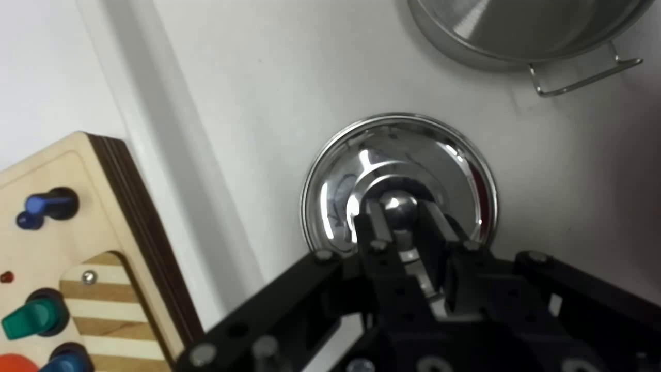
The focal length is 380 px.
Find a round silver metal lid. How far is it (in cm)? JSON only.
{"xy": [398, 156], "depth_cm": 18.1}
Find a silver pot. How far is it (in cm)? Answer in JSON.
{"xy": [494, 34], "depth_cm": 17.7}
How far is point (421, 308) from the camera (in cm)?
9.1
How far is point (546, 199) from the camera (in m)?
0.179
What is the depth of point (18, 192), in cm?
18.0
